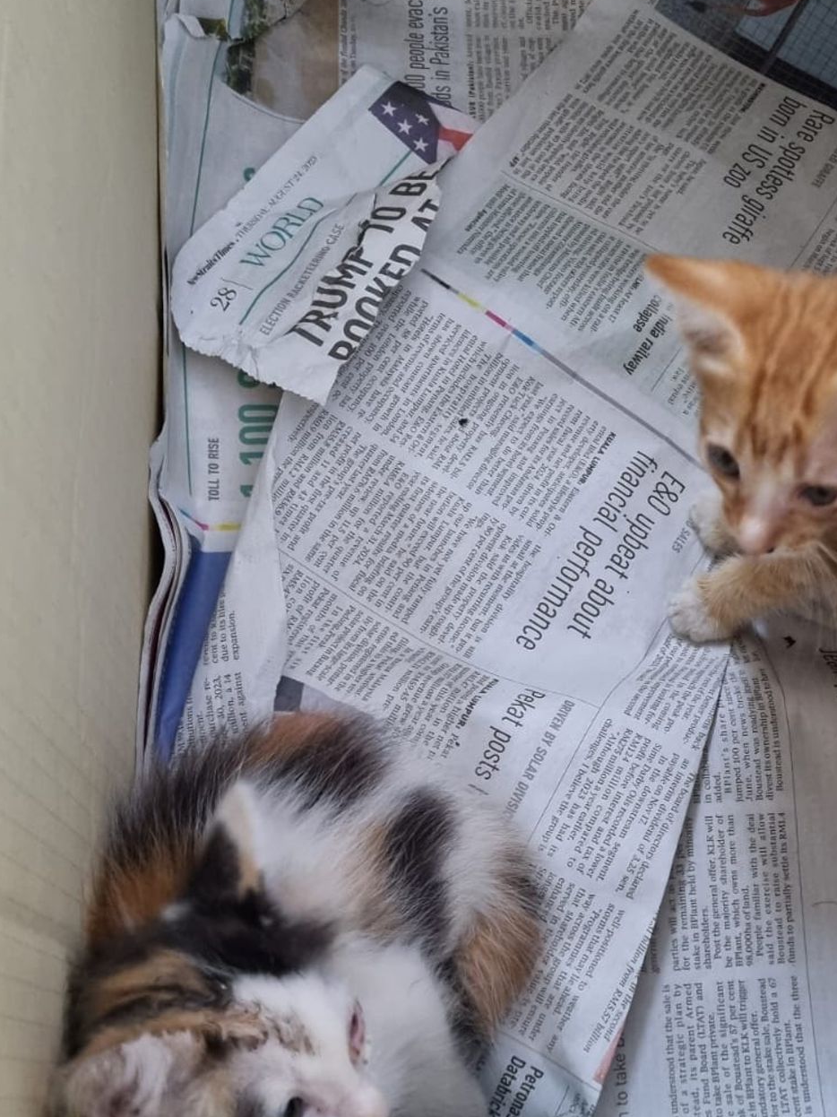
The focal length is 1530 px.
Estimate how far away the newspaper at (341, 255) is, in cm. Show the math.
Opposite edges: (407, 85), (225, 363)
True size ~ 10.6 cm
Apparent size = sqrt((407 - 225)**2 + (363 - 85)**2) = 332 px
Distance from the camera = focal length * true size / apparent size = 1530 * 10.6 / 332 = 48.8 cm
